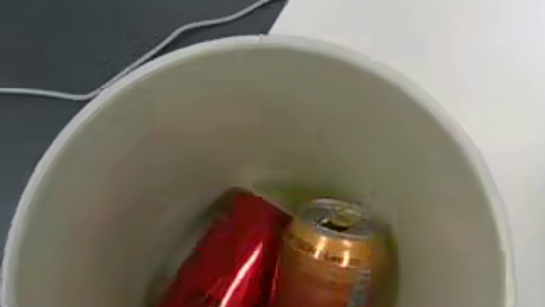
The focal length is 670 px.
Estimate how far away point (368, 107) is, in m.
0.329
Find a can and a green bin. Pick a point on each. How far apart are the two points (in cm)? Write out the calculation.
Can: pixel (322, 299), depth: about 38.9 cm
Green bin: pixel (259, 294), depth: about 42.2 cm
Offset across the image: about 4.1 cm
Depth offset = 42.2 - 38.9 = 3.3 cm
Total distance = sqrt(offset across the image^2 + depth offset^2) = sqrt(4.1^2 + 3.3^2) = 5.3 cm
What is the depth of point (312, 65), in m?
0.311
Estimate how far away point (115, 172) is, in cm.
32.6
